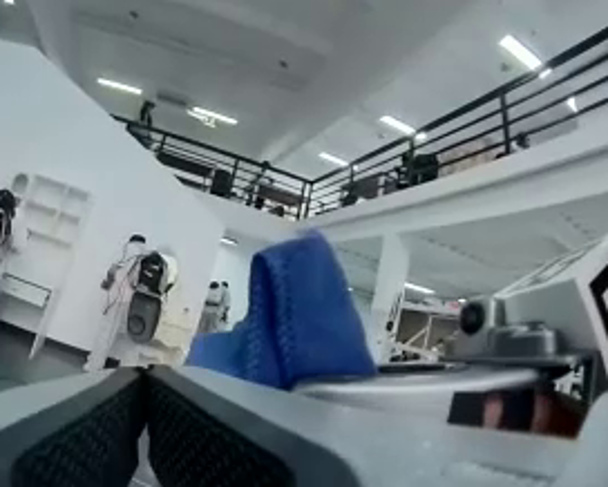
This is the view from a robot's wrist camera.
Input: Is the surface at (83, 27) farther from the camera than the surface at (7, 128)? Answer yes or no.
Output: Yes.
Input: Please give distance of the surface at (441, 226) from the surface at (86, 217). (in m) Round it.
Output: About 3.9 metres.
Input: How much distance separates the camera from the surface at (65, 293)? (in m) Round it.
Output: About 3.1 metres.
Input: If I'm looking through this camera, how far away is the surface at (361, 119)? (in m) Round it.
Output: About 7.7 metres.
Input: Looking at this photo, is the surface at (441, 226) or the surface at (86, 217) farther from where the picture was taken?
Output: The surface at (441, 226).
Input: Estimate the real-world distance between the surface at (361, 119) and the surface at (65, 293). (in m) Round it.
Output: About 7.0 metres.
